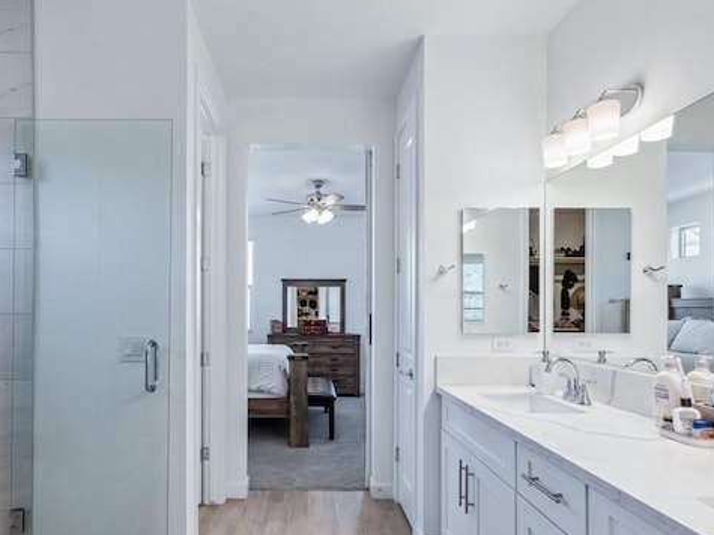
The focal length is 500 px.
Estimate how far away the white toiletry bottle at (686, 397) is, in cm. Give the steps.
Edge pixels: (679, 358), (676, 433)
Actual size: about 22.6 cm
Apparent size = sqrt((679 - 676)^2 + (433 - 358)^2) = 75 px
Depth = focal length * actual size / apparent size = 500 * 22.6 / 75 = 150.7 cm
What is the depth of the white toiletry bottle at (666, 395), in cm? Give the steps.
Edge pixels: (666, 356), (666, 425)
Actual size: about 22.0 cm
Apparent size = 425 - 356 = 69 px
Depth = focal length * actual size / apparent size = 500 * 22.0 / 69 = 159.4 cm
